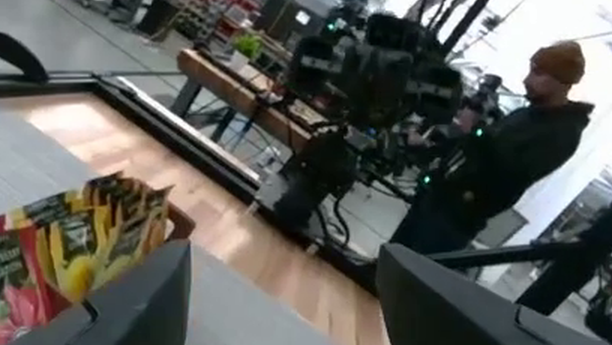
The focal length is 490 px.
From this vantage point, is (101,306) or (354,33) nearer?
(101,306)

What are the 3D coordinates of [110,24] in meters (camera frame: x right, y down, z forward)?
(-1.991, -1.503, 4.756)

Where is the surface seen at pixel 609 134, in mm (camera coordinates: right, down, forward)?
(2688, -338, 4642)

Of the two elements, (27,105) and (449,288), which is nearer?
(449,288)

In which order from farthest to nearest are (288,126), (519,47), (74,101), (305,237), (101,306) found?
(519,47) > (288,126) > (305,237) > (74,101) > (101,306)

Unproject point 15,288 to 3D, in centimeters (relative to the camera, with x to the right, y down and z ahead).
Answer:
(-14.7, 5.9, 22.9)

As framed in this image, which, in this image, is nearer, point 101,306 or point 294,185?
point 101,306

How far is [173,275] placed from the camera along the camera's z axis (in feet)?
0.273

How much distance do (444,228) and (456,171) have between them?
24.1 cm

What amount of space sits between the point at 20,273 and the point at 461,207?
1912 mm

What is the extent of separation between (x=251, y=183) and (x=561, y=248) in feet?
1.504

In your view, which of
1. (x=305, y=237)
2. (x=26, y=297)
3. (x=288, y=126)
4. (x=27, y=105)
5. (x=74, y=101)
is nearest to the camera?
(x=26, y=297)

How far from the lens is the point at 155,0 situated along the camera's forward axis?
15.796 ft

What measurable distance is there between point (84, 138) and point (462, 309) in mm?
579

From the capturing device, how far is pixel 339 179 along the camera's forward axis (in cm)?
72.2

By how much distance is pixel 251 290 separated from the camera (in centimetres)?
51.8

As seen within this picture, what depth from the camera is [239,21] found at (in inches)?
186.26

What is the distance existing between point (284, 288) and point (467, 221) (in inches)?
62.30

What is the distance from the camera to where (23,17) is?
3.849m

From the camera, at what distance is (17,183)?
404 millimetres

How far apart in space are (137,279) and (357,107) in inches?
20.67

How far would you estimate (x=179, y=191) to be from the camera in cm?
62.0

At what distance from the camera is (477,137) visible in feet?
6.272
